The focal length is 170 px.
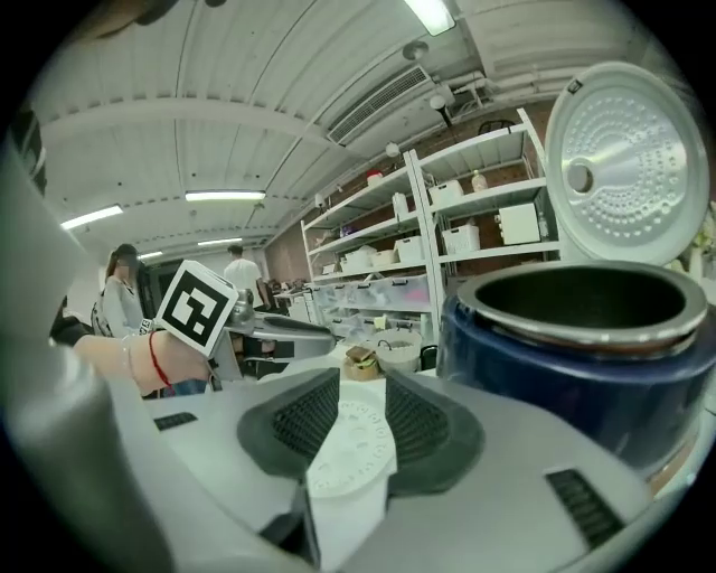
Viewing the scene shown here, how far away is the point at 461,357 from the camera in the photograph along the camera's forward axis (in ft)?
0.333

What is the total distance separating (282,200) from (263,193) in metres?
1.263

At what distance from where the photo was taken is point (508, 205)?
1.177 meters

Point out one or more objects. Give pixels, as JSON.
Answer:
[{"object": "tray", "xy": [351, 448]}, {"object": "cooker", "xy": [581, 359]}]

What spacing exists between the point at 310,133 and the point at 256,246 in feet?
15.336

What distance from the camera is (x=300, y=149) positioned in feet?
6.181

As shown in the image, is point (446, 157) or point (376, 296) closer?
point (446, 157)

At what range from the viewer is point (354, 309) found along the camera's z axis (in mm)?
2137

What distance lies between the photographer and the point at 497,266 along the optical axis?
1427mm

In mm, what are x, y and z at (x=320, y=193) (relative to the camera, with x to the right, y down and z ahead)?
(-805, -1806, 2935)

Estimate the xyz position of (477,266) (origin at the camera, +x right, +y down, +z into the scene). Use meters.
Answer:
(1.202, -0.215, 1.569)

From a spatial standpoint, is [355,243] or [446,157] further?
[355,243]

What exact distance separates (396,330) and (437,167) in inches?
60.68

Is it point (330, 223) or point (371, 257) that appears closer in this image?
point (371, 257)

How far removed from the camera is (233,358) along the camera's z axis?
5.04 inches

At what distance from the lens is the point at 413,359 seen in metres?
1.239

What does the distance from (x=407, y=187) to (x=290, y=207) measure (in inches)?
126.02

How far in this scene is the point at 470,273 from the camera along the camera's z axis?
1626 mm
